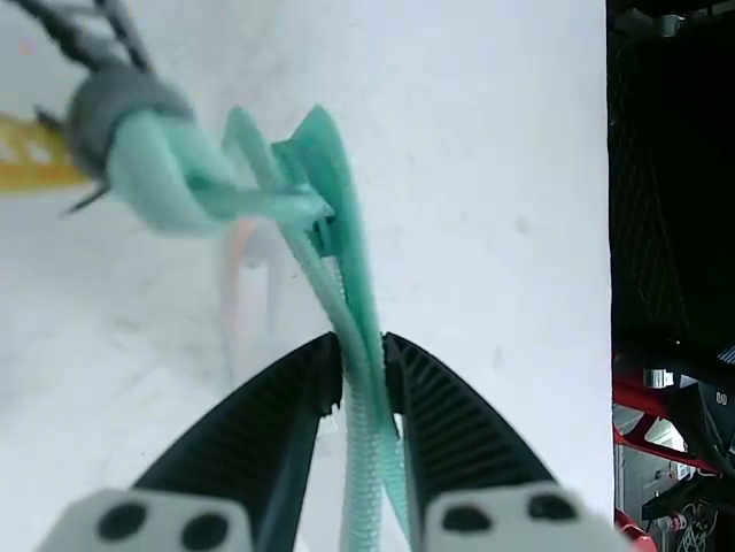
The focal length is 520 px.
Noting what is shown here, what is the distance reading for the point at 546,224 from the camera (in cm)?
39.5

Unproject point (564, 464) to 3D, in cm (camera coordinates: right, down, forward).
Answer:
(15.1, 15.3, 42.4)

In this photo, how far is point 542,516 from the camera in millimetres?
79

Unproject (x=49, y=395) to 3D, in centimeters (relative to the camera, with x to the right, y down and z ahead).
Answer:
(-15.9, 5.7, 25.0)

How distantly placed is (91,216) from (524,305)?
0.950 feet

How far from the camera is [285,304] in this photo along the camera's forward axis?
0.30m

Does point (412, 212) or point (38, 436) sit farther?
point (412, 212)

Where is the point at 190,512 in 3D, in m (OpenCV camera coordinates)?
(-0.029, 0.036, 0.080)

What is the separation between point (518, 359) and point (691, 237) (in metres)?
0.37

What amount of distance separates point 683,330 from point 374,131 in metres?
0.55

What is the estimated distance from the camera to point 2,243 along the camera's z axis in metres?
0.24

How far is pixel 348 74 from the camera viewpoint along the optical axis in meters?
0.31

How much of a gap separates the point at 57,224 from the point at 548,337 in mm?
334

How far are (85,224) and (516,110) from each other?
28.5 centimetres

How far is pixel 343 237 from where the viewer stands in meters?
0.15

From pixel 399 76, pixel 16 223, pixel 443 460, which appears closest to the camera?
pixel 443 460

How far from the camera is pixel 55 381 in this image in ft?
0.82

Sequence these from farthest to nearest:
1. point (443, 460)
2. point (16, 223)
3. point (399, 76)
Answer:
1. point (399, 76)
2. point (16, 223)
3. point (443, 460)

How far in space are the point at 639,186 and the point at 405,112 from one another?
0.47 meters

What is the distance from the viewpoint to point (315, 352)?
0.13 m

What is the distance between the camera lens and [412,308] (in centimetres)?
34.1

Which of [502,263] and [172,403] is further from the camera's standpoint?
[502,263]
